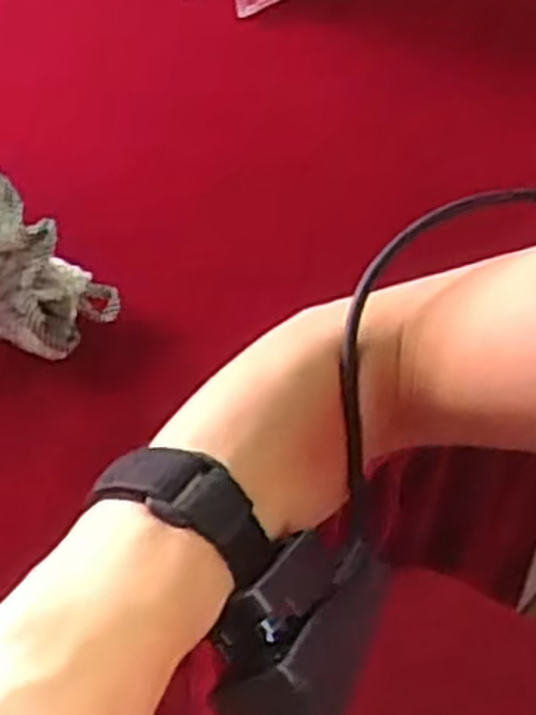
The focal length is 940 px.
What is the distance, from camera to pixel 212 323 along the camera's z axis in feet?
3.79

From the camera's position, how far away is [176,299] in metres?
1.13

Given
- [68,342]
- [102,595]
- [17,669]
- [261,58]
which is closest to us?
[17,669]

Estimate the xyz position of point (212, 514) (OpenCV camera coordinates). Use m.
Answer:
(-0.017, 0.046, 0.279)

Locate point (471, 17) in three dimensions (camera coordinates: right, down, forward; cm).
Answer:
(22.1, -37.3, 105.9)

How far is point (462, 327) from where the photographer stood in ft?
1.08

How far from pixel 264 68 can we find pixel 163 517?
77.5cm

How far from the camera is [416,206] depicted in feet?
3.89

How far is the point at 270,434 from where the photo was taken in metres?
0.31

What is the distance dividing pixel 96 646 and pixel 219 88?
0.83 metres

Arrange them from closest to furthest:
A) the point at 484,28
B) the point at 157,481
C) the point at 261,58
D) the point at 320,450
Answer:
the point at 157,481 → the point at 320,450 → the point at 261,58 → the point at 484,28

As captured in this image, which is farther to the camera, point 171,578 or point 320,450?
point 320,450

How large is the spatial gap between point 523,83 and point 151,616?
1012 mm

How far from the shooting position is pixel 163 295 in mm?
1128

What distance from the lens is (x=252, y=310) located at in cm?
117.7

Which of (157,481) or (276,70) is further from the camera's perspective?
(276,70)

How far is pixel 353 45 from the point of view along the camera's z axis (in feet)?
3.26

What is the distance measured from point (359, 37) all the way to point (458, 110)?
18.8 centimetres

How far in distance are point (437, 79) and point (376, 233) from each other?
0.655 feet

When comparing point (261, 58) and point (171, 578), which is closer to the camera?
point (171, 578)

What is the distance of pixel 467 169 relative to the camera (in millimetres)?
1179

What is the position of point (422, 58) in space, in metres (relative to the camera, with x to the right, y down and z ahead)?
(0.167, -0.326, 1.049)

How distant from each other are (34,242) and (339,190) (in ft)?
2.35
